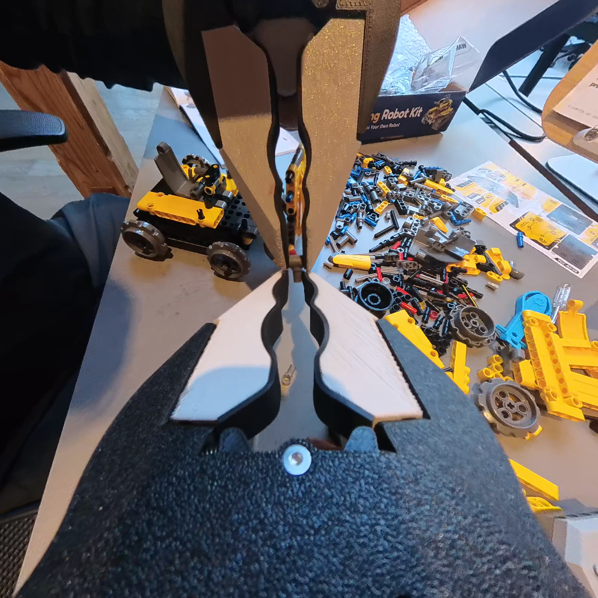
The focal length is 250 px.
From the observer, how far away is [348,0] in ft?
0.31

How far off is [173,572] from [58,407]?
0.30 meters

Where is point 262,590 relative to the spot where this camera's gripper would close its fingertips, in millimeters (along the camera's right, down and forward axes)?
(-5, 57, -116)

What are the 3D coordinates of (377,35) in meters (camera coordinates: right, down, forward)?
(0.030, -0.102, 0.097)

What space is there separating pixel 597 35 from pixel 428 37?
6.053ft

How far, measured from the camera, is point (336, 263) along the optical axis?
0.820ft

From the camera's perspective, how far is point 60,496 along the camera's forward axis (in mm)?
146

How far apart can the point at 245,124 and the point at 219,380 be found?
0.11 meters

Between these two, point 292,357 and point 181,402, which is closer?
point 181,402

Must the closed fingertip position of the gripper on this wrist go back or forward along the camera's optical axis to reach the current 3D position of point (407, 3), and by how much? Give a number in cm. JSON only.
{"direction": "forward", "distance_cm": 37.0}

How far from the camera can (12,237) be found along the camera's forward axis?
231mm

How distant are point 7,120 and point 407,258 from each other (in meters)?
0.60

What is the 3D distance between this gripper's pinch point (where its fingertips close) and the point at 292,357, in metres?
0.08

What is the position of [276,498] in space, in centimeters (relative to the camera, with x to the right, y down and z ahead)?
(-0.4, 3.7, 4.6)

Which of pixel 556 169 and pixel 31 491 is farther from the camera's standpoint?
pixel 556 169

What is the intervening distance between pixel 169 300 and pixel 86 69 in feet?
0.75

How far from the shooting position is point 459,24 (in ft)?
1.50

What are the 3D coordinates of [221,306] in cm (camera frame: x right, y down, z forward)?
(-6.8, 0.7, 22.1)

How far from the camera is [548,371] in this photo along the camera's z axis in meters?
0.20

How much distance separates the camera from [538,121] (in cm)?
49.4

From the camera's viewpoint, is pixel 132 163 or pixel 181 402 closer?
pixel 181 402

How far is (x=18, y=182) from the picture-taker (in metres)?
1.25

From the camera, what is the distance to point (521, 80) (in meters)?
2.21

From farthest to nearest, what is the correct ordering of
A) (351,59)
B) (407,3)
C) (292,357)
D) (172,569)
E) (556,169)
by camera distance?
(407,3), (556,169), (292,357), (351,59), (172,569)

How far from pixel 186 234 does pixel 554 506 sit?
1.092ft

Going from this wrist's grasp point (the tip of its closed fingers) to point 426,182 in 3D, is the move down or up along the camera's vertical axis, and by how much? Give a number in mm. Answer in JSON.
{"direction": "up", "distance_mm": 141}

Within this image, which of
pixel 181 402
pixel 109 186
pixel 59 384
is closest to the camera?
pixel 181 402
